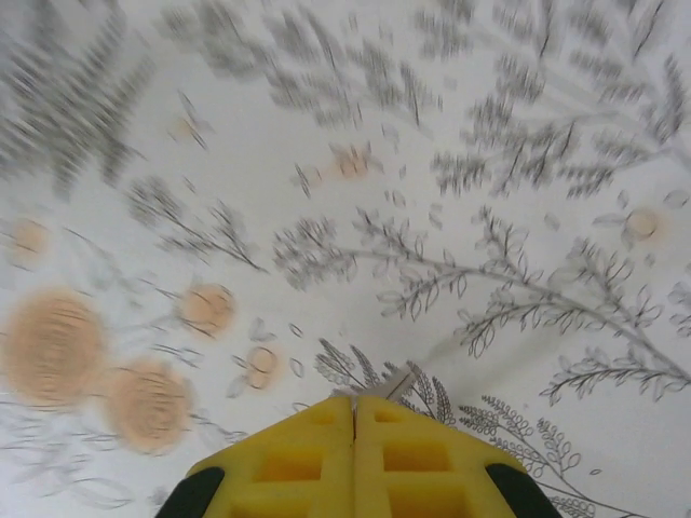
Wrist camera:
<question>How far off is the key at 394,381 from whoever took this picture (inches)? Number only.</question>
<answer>5.3</answer>
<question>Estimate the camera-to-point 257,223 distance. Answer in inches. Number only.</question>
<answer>5.7</answer>
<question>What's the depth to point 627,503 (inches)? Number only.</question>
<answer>4.9</answer>
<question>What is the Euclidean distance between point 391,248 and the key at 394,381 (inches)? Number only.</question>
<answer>1.7</answer>
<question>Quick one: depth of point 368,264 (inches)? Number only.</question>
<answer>5.5</answer>
